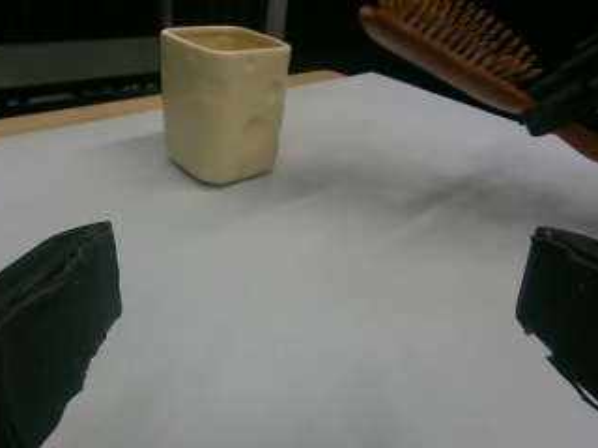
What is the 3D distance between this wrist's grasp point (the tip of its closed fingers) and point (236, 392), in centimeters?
11.5

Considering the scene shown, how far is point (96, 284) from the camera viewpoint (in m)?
0.080

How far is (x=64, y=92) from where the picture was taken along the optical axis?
1.831 metres

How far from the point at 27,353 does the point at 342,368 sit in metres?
0.177

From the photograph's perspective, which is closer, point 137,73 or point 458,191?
point 458,191

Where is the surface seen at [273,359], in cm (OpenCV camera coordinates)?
(-1.4, 7.1, 21.3)

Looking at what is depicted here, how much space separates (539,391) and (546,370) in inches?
0.71

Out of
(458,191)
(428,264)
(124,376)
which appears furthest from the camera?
(458,191)

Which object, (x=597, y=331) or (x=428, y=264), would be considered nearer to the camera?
(x=597, y=331)

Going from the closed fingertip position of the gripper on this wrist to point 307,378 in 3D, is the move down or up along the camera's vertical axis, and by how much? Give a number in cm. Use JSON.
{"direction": "down", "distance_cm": 7.1}

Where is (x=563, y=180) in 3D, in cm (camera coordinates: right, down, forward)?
(28.7, -4.8, 45.2)

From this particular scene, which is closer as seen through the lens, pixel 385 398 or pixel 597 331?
pixel 597 331

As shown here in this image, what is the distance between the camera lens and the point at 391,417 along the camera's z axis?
19.6 centimetres

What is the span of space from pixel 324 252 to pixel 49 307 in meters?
0.234

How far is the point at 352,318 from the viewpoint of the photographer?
244mm

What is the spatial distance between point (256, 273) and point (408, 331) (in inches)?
3.92

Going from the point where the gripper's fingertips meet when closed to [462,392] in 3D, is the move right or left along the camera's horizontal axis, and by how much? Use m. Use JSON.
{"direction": "right", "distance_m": 0.080}

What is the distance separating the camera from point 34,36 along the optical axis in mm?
1402

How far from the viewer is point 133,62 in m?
1.674

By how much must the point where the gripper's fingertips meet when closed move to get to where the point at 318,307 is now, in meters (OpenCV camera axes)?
(0.007, 0.043, 0.134)

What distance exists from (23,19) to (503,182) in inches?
64.31

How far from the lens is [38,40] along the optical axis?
55.71 inches

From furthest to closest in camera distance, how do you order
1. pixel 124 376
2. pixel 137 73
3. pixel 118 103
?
pixel 137 73
pixel 118 103
pixel 124 376

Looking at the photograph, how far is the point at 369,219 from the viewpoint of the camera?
0.336 m

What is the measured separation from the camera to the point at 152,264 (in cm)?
25.8

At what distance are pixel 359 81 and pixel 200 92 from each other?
1.440 ft

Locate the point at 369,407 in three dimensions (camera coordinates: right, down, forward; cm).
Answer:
(3.4, 9.0, 19.9)
